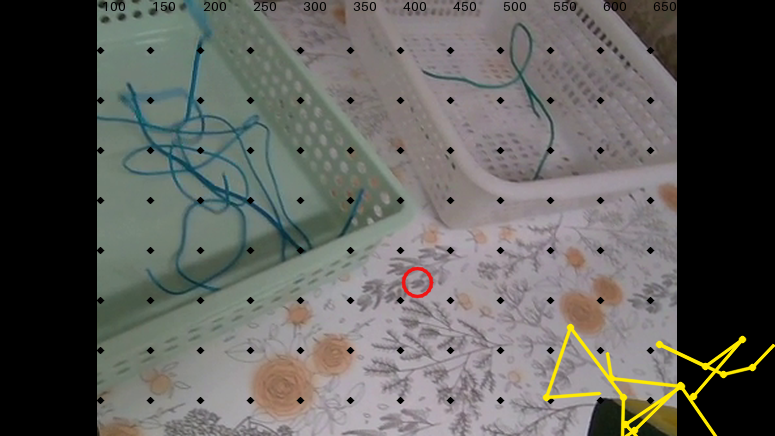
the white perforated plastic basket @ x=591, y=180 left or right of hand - Right
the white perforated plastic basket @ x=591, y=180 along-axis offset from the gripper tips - 0.268 m
